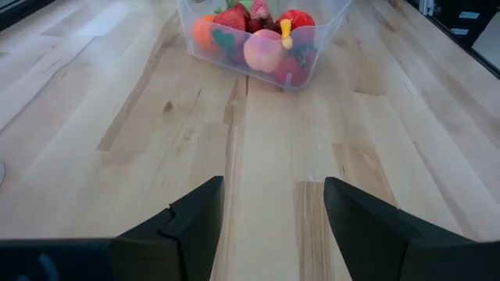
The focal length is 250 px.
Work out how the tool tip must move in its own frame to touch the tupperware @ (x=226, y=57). Left by 41 millimeters; up by 49 millimeters; forward by 219 millimeters
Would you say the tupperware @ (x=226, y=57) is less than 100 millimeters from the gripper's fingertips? No
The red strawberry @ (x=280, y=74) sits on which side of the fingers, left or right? Right
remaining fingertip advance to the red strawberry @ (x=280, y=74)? Roughly 202 millimeters
